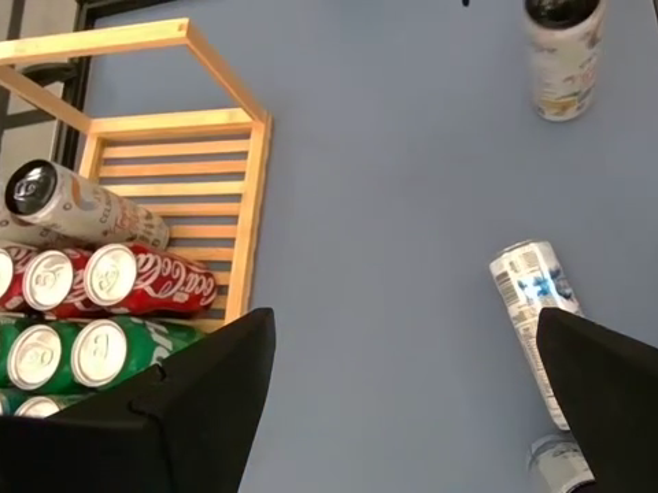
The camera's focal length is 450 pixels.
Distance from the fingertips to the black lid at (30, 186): 16.4 inches.
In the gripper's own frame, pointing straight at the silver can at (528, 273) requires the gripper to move down.
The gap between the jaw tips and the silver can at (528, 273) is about 11.4 inches.
